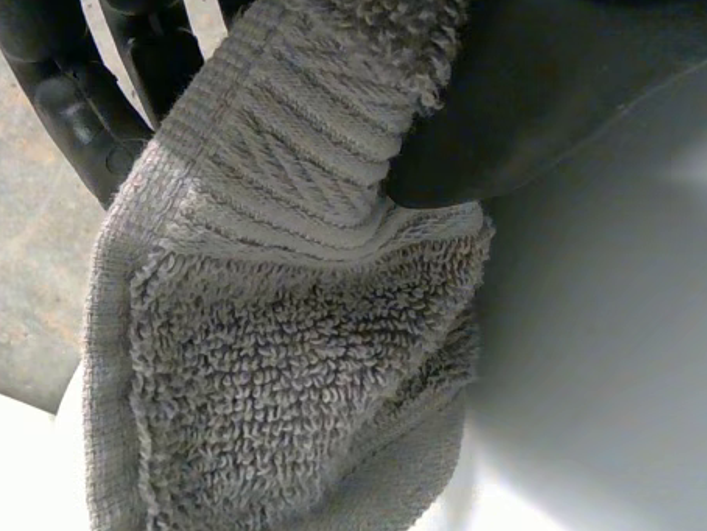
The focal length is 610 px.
Of pixel (47, 179) and pixel (47, 525), nearest the camera position is pixel (47, 525).
The distance from the camera to pixel (13, 444) is 57.4 centimeters.
The straight-line distance between pixel (80, 249) and pixel (47, 179) is 8.3 centimeters.
Pixel (80, 249) is at a depth of 65.9 centimeters.
The camera is separated from pixel (36, 148) by 62.0 centimeters.
The direct distance between pixel (53, 195) and pixel (13, 444) works out to 25.5 centimeters.
The camera is separated from pixel (83, 257) by 66.1 centimeters.
Pixel (53, 195) appears at a camera distance of 63.7 centimeters.
